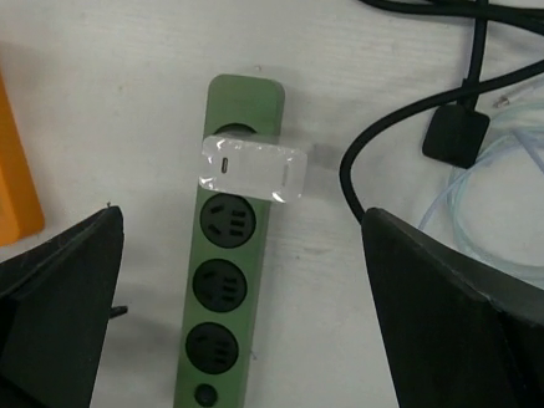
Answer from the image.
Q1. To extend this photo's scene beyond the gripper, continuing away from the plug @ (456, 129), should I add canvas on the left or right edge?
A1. left

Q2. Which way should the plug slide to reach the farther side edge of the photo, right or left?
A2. left

